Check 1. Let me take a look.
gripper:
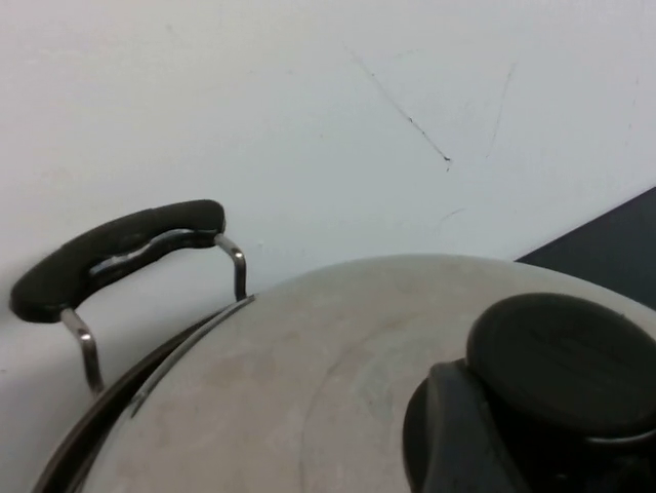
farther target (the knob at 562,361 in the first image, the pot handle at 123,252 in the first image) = pot handle
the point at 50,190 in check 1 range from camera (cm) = 22.7
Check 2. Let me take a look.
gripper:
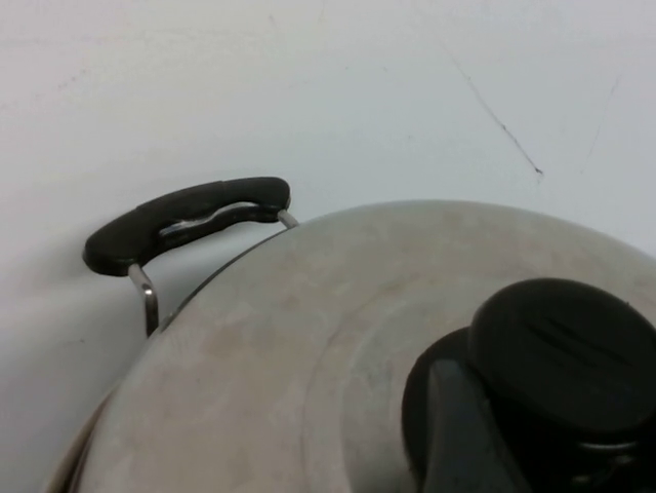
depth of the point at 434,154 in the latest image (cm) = 30.0
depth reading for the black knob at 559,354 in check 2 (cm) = 10.6
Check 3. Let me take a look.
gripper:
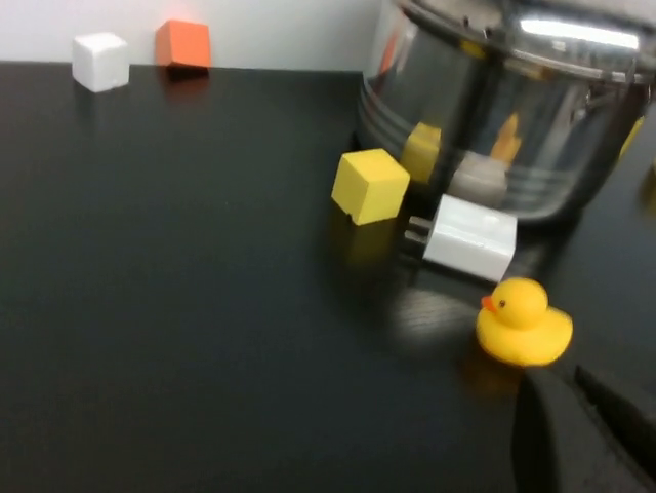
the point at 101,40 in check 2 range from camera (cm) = 22.1
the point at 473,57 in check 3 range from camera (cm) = 38.2
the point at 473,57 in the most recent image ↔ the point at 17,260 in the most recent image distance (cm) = 28.5
